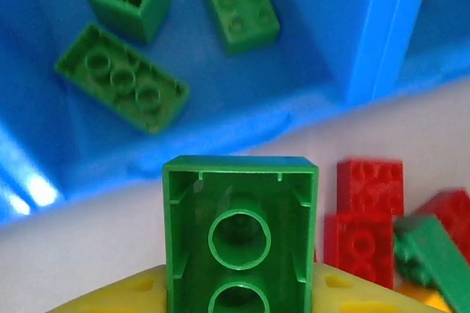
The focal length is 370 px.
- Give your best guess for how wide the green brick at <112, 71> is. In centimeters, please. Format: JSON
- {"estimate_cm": 3.2}
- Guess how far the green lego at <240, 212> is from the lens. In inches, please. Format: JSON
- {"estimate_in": 3.0}
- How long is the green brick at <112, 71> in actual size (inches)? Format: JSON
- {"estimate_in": 2.5}
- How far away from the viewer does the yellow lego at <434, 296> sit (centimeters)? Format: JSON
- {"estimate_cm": 18.6}
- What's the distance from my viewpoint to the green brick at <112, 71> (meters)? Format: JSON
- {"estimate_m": 0.194}
